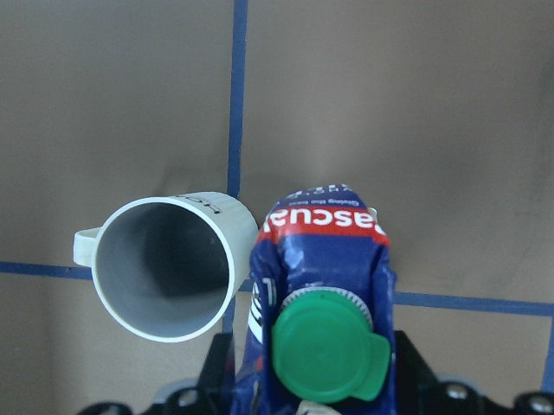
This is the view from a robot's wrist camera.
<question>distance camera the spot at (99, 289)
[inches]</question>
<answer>roughly 9.0 inches</answer>
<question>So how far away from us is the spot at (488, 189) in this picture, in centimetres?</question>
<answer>roughly 29.0 centimetres</answer>
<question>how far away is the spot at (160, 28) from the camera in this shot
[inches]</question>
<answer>roughly 12.1 inches</answer>
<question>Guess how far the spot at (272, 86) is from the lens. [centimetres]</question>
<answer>roughly 30.1 centimetres</answer>
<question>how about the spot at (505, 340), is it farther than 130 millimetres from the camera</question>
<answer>yes</answer>
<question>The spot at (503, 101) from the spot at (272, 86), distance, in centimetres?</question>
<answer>roughly 16.5 centimetres</answer>
